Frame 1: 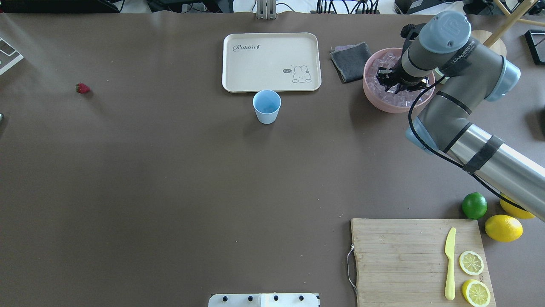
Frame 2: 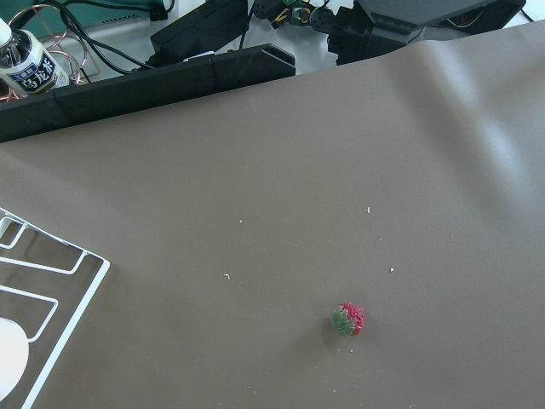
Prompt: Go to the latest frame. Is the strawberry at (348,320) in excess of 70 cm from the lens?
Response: nope

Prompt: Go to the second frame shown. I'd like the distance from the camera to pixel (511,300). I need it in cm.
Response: ~41.9 cm

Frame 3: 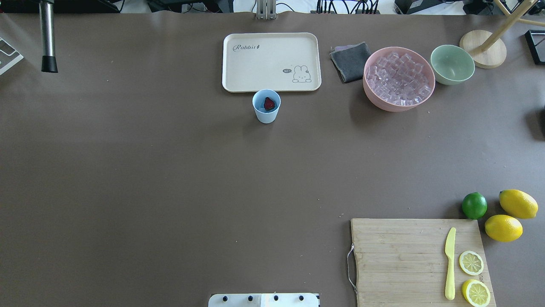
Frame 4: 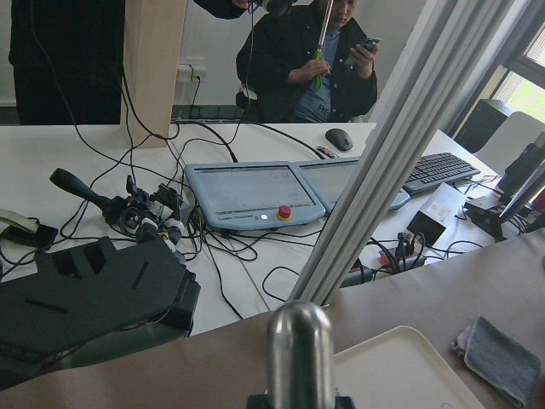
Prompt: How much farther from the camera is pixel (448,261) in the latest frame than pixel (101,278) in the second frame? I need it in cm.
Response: 22.6 cm

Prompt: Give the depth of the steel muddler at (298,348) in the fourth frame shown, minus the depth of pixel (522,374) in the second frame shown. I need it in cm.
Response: -26.5 cm

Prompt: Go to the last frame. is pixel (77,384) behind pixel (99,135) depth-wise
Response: nope

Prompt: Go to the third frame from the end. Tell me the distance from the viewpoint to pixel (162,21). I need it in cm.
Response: ~67.5 cm

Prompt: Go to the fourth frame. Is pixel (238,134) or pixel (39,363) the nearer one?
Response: pixel (39,363)

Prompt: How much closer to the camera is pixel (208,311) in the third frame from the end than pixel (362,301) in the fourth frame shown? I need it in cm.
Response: 13.0 cm

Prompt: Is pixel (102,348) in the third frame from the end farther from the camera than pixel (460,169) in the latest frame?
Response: nope

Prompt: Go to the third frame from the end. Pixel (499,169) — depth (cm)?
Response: ~47.4 cm

